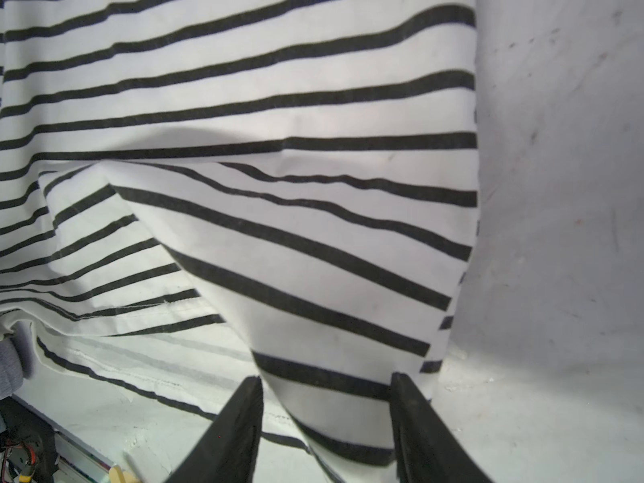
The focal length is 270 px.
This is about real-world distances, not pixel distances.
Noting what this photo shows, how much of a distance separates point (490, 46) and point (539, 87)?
2.1cm

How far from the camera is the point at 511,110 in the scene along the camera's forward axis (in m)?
0.094

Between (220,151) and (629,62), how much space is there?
0.158 metres

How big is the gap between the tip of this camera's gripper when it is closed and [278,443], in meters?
0.097

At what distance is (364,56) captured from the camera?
106mm

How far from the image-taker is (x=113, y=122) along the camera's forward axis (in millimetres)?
161

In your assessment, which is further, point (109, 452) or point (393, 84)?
point (109, 452)

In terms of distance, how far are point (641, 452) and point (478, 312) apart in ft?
0.228

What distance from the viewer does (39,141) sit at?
18.9 centimetres

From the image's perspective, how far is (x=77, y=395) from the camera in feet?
0.816

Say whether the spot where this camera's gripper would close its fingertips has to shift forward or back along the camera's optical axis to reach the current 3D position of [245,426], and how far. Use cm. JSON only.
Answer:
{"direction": "back", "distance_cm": 1.8}

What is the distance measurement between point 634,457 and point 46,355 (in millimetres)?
402

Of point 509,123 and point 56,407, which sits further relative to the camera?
point 56,407

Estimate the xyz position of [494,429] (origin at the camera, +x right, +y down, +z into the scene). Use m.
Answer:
(0.074, 0.075, 0.117)

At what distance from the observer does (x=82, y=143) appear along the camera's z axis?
17.4 centimetres

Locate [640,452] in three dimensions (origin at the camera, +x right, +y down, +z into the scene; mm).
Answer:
(116, 72, 99)

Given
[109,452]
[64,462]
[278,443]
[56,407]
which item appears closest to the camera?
[278,443]

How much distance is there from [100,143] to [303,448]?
211 mm

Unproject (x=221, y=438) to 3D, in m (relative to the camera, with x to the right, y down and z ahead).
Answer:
(-0.025, 0.045, 0.068)

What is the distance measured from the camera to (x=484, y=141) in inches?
3.90

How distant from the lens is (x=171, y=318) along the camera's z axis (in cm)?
17.8

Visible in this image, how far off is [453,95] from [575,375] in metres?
0.108

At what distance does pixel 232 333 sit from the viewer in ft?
0.538

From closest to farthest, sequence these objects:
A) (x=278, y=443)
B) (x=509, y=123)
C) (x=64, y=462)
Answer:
(x=509, y=123), (x=278, y=443), (x=64, y=462)

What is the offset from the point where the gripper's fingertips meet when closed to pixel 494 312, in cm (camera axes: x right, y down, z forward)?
(7.0, -2.1, 1.3)

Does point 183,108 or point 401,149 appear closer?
point 401,149

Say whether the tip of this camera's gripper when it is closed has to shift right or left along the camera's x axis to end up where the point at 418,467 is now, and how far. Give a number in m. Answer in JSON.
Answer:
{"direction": "right", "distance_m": 0.026}
